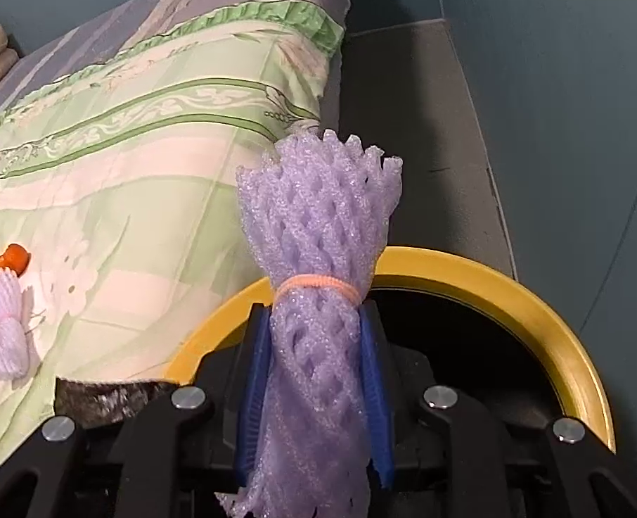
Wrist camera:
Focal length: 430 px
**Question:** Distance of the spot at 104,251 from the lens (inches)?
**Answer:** Roughly 15.5 in from the viewpoint.

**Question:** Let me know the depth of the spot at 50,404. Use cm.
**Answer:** The depth is 30.6 cm.

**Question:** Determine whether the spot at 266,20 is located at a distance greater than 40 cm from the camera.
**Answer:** Yes

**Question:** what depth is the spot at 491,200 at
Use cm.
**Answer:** About 92.6 cm from the camera.

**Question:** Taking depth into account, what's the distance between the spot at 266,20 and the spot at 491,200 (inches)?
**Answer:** roughly 24.5 in

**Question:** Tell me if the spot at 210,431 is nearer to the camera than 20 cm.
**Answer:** Yes

